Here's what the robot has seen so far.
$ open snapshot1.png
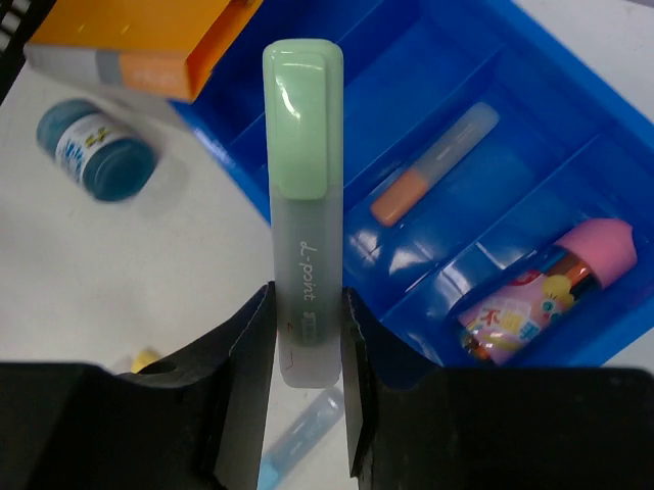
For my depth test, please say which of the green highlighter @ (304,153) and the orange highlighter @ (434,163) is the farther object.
The orange highlighter.
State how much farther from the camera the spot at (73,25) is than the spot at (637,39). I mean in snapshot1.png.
Something like 6.4 cm.
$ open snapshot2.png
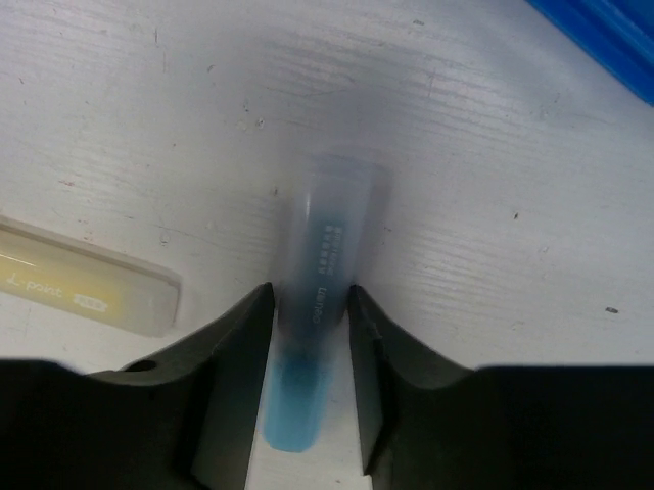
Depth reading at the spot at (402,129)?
Depth: 12.8 cm.
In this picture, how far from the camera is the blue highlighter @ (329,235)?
About 13.2 cm.
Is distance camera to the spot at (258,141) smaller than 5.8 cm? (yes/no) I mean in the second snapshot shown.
No.
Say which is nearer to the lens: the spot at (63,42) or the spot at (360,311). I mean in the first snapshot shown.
The closer one is the spot at (360,311).
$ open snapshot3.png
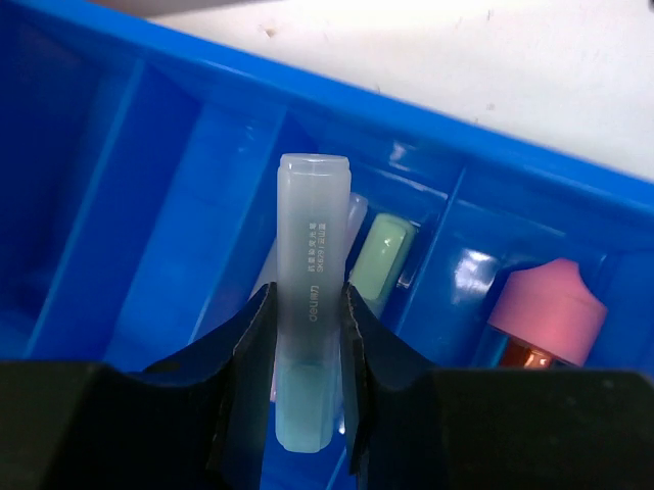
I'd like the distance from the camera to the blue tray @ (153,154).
23.2 cm or so.
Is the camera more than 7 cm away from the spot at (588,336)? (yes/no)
Yes.
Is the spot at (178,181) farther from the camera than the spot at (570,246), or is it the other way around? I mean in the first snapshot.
The spot at (178,181), I'd say.
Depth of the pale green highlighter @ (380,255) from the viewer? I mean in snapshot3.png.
20.1 cm from the camera.
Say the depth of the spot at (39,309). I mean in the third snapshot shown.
About 27.4 cm.
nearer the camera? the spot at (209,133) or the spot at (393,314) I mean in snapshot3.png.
Pretty sure it's the spot at (393,314).
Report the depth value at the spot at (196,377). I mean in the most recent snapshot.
6.8 cm or so.
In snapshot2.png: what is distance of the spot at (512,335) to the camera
About 14.9 cm.
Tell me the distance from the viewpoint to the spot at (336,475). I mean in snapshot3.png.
Maybe 21.5 cm.
